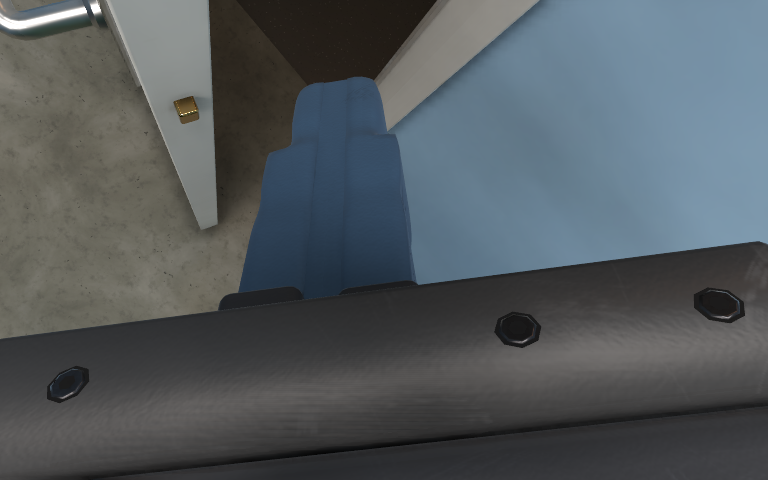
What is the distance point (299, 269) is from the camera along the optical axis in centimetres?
9.1

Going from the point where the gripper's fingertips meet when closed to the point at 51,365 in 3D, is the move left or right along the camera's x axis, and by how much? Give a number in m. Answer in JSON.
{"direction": "left", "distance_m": 0.029}

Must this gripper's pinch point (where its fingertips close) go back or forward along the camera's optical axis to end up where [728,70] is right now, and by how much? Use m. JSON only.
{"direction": "forward", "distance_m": 0.201}

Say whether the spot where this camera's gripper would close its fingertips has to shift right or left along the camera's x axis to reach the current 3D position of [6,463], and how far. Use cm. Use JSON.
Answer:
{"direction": "left", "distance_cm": 2.8}

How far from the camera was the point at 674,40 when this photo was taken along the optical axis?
0.363 meters

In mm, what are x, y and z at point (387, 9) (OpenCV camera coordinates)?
(9, -598, 1487)

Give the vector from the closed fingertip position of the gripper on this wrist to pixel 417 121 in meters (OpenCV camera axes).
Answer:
(0.052, -0.116, 0.569)

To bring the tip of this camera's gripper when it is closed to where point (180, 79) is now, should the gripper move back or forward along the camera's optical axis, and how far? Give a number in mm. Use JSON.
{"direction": "forward", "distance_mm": 180}

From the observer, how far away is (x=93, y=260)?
1.260 m

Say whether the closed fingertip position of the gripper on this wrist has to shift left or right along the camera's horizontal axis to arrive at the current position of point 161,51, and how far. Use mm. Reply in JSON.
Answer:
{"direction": "left", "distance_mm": 99}

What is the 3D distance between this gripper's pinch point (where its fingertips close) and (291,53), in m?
1.350

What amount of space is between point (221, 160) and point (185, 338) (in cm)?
134.5

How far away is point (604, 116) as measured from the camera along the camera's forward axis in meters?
0.459

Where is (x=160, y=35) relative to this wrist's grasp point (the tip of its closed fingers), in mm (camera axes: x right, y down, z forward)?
(-93, -62, 115)

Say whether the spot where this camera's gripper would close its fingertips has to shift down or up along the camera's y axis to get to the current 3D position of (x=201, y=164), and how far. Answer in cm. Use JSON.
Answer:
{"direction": "up", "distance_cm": 4.5}

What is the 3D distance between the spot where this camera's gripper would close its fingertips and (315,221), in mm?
56

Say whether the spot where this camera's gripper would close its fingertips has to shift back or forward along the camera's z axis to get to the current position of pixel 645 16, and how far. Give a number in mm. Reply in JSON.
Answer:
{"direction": "forward", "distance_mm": 218}

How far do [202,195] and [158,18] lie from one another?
1.884 feet

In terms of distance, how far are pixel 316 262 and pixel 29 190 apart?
137.1cm

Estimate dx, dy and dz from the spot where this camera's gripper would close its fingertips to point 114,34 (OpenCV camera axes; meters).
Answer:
(-0.148, -0.088, 0.187)
